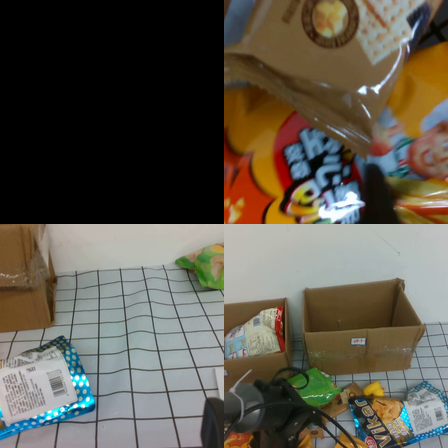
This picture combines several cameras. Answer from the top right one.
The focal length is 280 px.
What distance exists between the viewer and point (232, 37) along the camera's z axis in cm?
16.4

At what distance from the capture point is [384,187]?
3.62 inches

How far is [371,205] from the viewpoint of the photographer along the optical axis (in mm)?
81

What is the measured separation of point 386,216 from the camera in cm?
7.6
